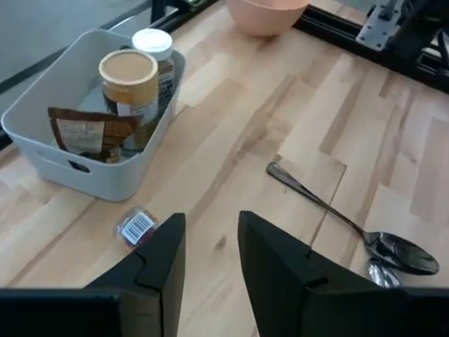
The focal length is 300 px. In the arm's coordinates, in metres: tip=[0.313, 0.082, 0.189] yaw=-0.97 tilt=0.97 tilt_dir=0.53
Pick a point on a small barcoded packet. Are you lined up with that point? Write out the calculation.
Small barcoded packet: at (136, 226)
Where the gripper would land if lowered straight down: (173, 322)
Offset right in the image ≈ -0.040 m
Offset up in the image ≈ 0.076 m
Image right, in the arm's axes = (cos(yaw), sin(yaw)) = (cos(-0.97), sin(-0.97)) = (0.565, -0.825)
Image up, in the arm's axes = (-sin(yaw), cos(yaw)) = (0.825, 0.565)
Move = offset right × image right + offset up × image up = -0.040 × (0.565, -0.825) + 0.076 × (0.825, 0.565) = (0.040, 0.076) m
Goal = tip + move = (0.313, 0.082) + (0.040, 0.076) = (0.353, 0.158) m
Length of the move = √(0.040² + 0.076²) = 0.086 m
Lined up (within 0.02 m)? 0.086 ≥ 0.02, so no
